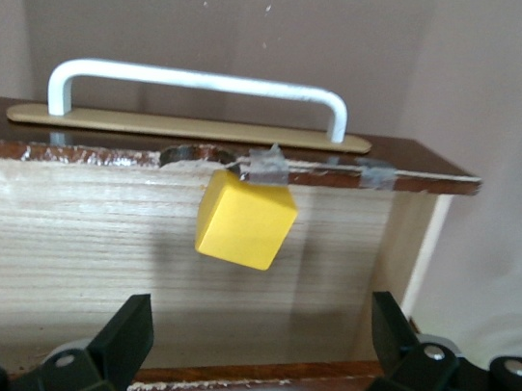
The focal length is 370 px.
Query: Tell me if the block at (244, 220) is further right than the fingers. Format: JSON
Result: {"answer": false}
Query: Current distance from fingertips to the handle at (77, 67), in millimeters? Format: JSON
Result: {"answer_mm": 145}
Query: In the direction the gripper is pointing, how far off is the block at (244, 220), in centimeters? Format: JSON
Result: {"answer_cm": 5.1}
